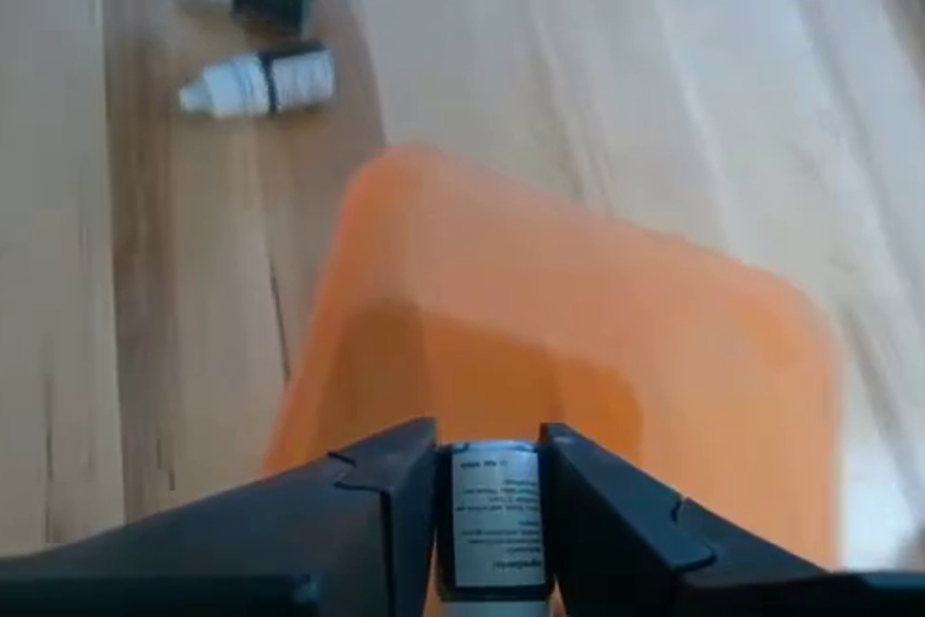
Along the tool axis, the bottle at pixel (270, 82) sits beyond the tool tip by 11.2 cm.
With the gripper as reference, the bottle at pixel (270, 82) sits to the left.
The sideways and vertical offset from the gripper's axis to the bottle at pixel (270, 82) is 6.4 cm left and 6.5 cm up.
